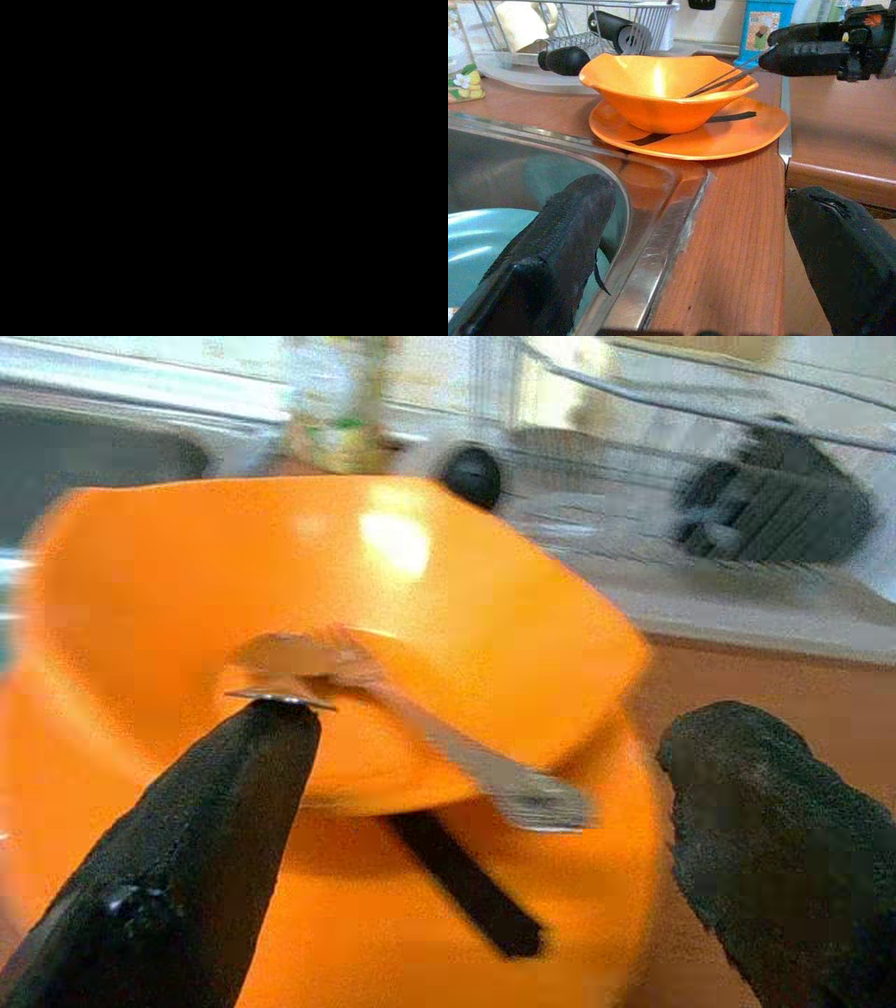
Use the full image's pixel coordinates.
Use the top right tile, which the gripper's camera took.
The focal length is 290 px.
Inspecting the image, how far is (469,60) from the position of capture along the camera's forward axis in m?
0.375

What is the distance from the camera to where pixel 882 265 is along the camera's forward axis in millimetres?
61

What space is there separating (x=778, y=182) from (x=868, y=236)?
0.642ft

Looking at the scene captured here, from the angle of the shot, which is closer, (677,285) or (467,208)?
(677,285)

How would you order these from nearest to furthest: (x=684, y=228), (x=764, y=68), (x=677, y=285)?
(x=677, y=285), (x=684, y=228), (x=764, y=68)

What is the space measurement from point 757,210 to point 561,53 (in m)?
0.357

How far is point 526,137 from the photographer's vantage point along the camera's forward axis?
0.297 metres

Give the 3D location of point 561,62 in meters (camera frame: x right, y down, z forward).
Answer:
(-0.164, -0.156, 0.408)

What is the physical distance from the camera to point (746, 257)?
0.605 ft

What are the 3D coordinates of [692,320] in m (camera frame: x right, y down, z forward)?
(0.009, 0.079, 0.149)

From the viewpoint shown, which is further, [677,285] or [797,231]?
[677,285]

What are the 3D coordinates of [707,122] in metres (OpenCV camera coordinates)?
(0.039, -0.058, 0.343)

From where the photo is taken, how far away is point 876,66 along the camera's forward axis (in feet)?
0.798

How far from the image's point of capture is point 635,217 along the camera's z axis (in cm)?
20.8

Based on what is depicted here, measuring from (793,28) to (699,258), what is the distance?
277mm

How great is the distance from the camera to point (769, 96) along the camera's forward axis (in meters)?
0.466

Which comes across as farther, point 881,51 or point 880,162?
point 880,162

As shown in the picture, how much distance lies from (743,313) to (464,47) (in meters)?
0.447

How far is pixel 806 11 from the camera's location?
25.46 inches

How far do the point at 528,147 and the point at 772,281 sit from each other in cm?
25.8

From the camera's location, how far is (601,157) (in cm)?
27.2

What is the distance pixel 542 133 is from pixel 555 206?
0.858 ft

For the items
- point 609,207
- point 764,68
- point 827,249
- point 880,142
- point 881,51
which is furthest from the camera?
point 880,142
